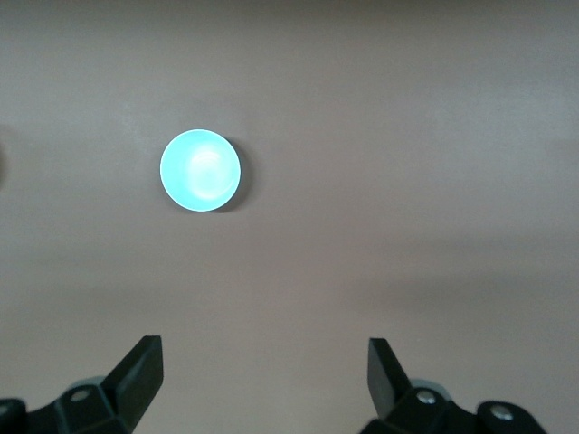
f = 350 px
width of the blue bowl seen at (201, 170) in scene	12 cm.
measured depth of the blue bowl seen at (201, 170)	55 cm.
